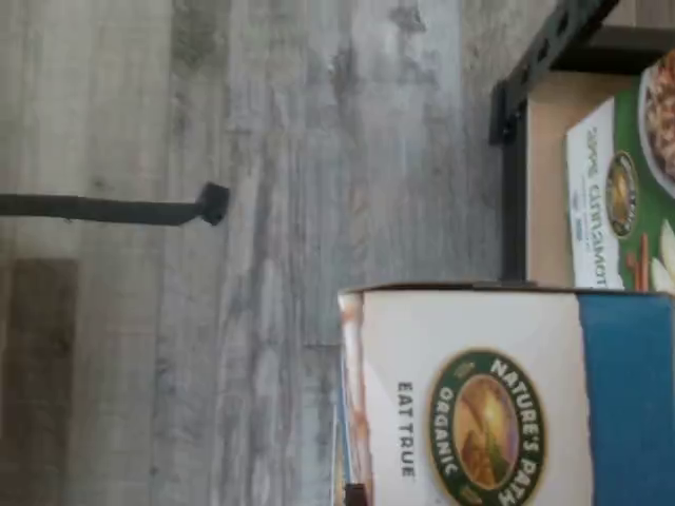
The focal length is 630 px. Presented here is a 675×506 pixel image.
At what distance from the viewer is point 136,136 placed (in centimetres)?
53.4

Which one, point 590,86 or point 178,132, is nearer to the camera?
point 590,86

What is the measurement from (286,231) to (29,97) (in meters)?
0.245

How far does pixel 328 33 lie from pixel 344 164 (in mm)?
116

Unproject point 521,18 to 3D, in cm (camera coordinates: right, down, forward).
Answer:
(15.1, -21.2, 55.3)

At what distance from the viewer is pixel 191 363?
510 millimetres

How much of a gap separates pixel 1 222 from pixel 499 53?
0.439 m

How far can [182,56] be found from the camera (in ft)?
1.785

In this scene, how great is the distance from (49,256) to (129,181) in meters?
0.088

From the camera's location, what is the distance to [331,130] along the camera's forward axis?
21.15 inches

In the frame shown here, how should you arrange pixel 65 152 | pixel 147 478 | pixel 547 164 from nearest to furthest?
pixel 547 164
pixel 147 478
pixel 65 152

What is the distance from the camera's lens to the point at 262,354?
20.13 inches

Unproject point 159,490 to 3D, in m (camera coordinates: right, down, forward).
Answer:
(-0.145, 0.176, 0.497)

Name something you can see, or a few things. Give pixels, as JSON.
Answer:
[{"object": "black cable", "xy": [107, 209]}]

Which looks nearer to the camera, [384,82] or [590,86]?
[590,86]

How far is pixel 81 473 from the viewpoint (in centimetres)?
49.8

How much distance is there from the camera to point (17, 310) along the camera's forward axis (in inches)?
20.27

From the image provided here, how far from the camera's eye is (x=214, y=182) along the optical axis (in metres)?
0.530
